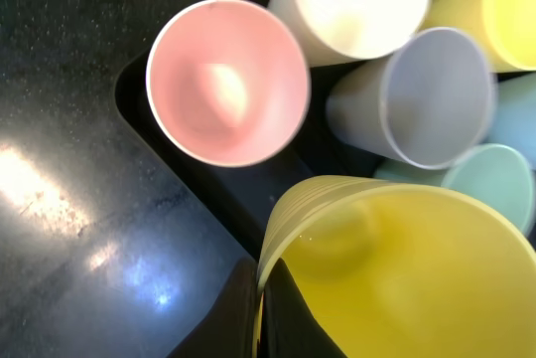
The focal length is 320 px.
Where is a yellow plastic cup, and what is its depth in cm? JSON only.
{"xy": [416, 269], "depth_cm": 12.3}
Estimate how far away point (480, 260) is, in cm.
9.8
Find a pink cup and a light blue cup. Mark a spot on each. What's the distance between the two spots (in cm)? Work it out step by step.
Pink cup: pixel (228, 76), depth ~ 21.4 cm
Light blue cup: pixel (531, 115), depth ~ 20.7 cm
Offset in the image plane ~ 19.9 cm
Depth offset = 21.4 - 20.7 = 0.7 cm
Distance = sqrt(offset in the image plane**2 + depth offset**2) = sqrt(19.9**2 + 0.7**2) = 19.9 cm
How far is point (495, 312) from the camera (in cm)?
9.7
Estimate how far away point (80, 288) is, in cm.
22.3
